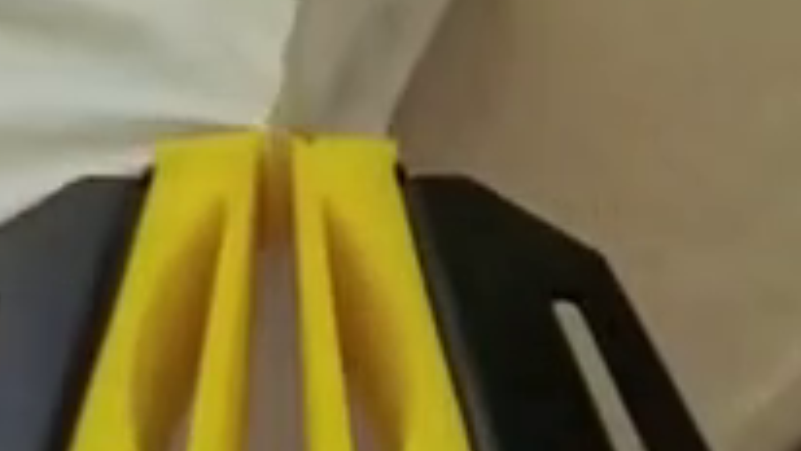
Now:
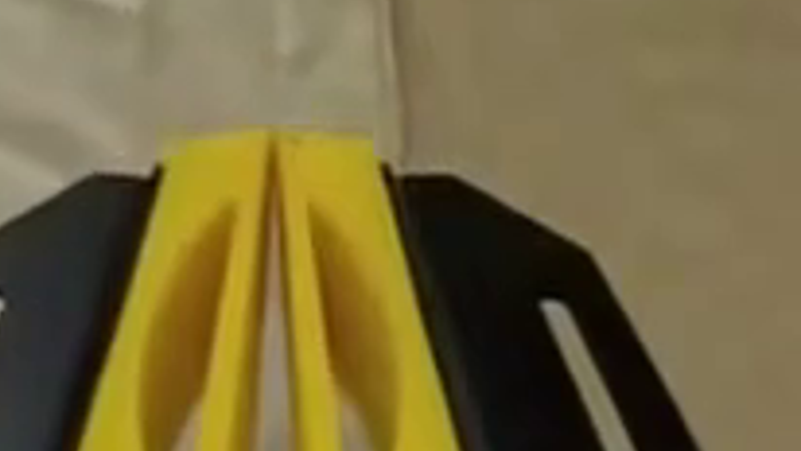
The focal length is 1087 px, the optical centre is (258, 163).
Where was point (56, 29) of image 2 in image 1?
out of view
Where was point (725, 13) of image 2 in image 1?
out of view
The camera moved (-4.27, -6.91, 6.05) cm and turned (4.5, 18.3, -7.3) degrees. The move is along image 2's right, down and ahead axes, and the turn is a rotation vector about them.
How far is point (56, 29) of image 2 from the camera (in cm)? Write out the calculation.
Same point in image 1: out of view, so can't triangulate
Depth ≈ 23.8 cm
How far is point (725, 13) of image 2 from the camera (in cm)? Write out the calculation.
Same point in image 1: out of view, so can't triangulate
Depth ≈ 26.3 cm
